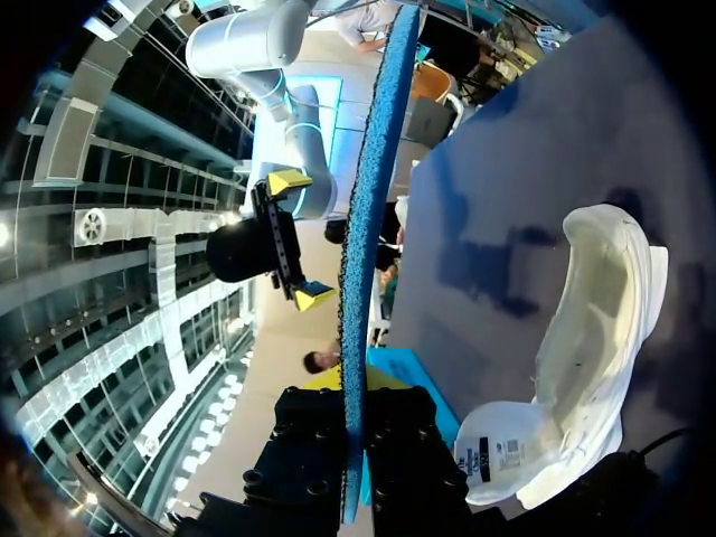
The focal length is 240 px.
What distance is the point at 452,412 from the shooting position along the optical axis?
15.10 inches

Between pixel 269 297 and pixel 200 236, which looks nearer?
pixel 269 297

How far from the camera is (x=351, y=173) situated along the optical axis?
1902 mm

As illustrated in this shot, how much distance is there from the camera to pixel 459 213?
0.49m

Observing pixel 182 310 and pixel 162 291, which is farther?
pixel 182 310

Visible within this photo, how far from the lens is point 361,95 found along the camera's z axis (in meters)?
1.72

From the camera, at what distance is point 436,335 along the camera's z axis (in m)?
0.54

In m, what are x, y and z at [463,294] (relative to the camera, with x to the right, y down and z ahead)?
(0.217, 0.042, 0.443)

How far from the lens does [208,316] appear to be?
19.648ft

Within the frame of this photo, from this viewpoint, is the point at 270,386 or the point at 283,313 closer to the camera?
the point at 270,386

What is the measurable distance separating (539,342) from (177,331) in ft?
20.94

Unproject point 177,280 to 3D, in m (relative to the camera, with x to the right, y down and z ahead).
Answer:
(-4.457, 0.157, 4.674)

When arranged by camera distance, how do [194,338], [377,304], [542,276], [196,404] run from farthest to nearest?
[194,338]
[196,404]
[377,304]
[542,276]

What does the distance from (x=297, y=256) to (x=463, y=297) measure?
342 mm

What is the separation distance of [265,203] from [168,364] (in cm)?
625.8

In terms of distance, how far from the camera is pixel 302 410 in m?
0.07

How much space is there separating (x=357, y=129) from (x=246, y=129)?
5773mm

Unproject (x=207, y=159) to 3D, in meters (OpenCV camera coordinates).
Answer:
(-3.930, -3.030, 4.818)

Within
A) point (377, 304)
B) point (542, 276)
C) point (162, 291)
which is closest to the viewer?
point (542, 276)

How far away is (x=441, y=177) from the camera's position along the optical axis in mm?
605

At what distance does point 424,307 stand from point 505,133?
1.605ft

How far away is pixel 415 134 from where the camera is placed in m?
1.33

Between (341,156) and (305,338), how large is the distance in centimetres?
199.9
